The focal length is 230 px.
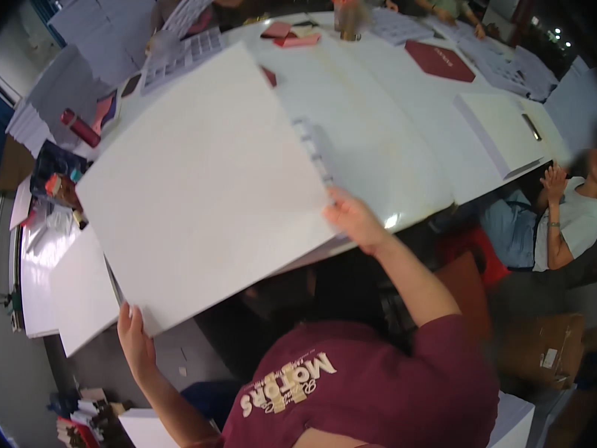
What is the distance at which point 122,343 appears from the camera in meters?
0.273

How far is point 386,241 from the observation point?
1.116 ft

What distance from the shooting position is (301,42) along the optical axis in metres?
0.747

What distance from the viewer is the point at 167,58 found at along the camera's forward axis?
777 mm

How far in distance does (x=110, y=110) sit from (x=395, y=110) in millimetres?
1253

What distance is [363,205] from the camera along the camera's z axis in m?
0.347

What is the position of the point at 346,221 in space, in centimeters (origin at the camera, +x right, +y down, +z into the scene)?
(7.3, -0.4, 34.5)

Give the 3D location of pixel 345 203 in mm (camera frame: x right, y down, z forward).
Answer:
(73, -31, 351)

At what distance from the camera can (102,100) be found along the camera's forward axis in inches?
29.53

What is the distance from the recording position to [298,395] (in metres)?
0.217

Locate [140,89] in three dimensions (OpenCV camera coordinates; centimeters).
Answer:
(-73.5, -64.3, 75.0)

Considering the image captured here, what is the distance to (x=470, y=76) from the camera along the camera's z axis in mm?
664

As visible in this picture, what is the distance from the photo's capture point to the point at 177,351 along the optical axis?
109.0 centimetres
